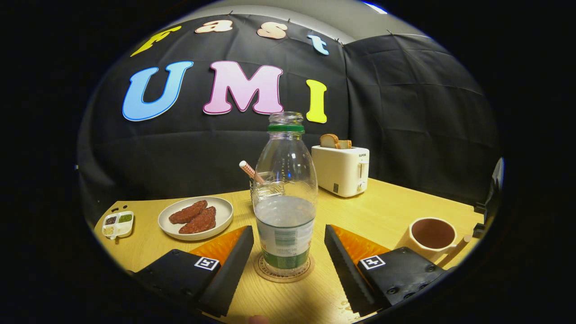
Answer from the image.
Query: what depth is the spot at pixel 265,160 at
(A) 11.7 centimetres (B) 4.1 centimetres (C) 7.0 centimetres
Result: A
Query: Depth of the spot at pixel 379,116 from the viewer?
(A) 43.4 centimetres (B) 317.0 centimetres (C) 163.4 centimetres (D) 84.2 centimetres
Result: D
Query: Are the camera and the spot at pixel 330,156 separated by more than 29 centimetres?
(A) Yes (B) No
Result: A
